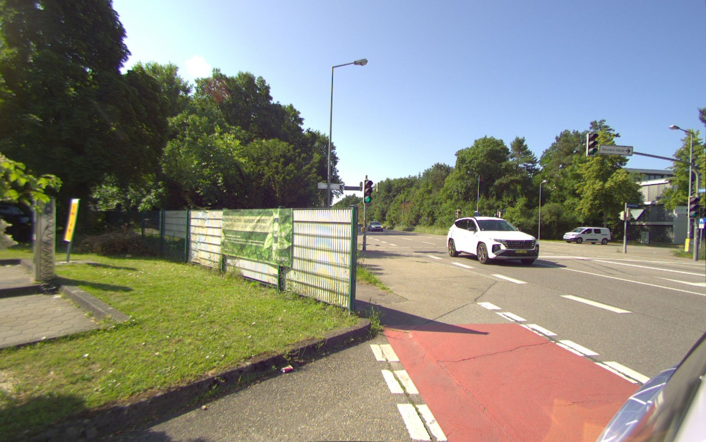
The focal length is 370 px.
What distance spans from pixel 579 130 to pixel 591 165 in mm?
12841

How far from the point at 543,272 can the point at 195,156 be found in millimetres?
14020

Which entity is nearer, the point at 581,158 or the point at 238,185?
the point at 238,185

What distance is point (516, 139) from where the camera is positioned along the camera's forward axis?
187 ft

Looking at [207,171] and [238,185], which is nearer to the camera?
[238,185]

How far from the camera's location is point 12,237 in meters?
2.86

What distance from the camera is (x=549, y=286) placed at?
8222mm

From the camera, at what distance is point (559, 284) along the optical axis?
832 centimetres

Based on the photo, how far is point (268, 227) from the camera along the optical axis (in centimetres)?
702

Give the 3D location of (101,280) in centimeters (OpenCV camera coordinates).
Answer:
(-442, 110, 654)

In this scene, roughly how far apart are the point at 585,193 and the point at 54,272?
5017 cm

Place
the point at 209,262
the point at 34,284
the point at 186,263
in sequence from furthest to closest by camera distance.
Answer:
the point at 186,263 → the point at 209,262 → the point at 34,284

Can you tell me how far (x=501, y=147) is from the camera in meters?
58.1

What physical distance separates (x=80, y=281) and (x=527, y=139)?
61.2 metres

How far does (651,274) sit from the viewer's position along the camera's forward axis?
1000 cm

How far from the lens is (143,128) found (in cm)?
1499

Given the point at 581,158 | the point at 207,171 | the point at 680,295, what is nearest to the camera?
the point at 680,295

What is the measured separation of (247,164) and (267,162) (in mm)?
1198

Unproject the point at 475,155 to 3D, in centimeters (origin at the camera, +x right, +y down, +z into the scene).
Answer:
(2049, -937, 5854)

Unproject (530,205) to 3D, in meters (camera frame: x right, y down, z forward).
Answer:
(27.47, -1.63, 54.90)

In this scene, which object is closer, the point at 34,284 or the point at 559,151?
the point at 34,284

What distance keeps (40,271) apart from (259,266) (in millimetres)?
3662

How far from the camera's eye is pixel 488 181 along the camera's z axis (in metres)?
59.0
